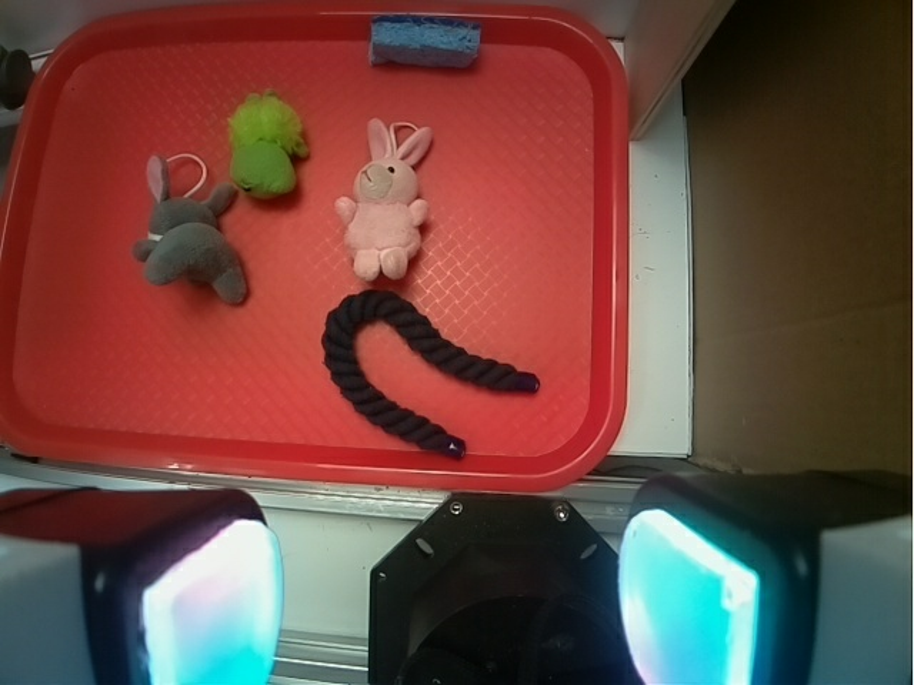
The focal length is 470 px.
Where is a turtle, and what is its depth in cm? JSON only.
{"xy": [266, 146], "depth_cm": 26.9}
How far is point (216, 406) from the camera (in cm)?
28.8
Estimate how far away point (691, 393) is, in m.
0.282
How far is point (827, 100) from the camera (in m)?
0.173
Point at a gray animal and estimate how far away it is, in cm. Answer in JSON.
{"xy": [187, 239], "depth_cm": 25.4}
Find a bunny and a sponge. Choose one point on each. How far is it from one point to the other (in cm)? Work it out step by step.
Bunny: pixel (384, 217), depth ≈ 26.4 cm
Sponge: pixel (426, 40), depth ≈ 28.5 cm
Difference across the image ≈ 12.1 cm
Depth difference = 28.5 - 26.4 = 2.1 cm
Straight-line distance = √(difference across the image² + depth difference²) = √(12.1² + 2.1²) = 12.3 cm
